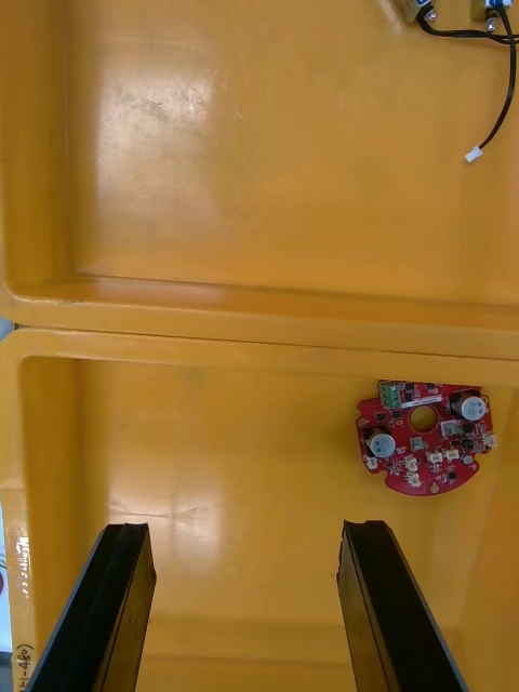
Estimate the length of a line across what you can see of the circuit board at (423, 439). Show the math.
True size ≈ 9.1 cm
Endpoints: (358, 435), (494, 444)
Size in the image = sqrt((494 - 358)^2 + (444 - 435)^2) = 136 px
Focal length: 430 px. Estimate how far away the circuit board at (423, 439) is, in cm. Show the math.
Depth = focal length * true size / size in the image = 430 * 9.1 / 136 = 28.8 cm
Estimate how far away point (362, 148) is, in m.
0.254
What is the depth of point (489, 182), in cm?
25.9
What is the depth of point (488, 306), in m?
0.272
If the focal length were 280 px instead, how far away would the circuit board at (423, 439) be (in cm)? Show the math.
Depth = focal length * true size / size in the image = 280 * 9.1 / 136 = 18.7 cm
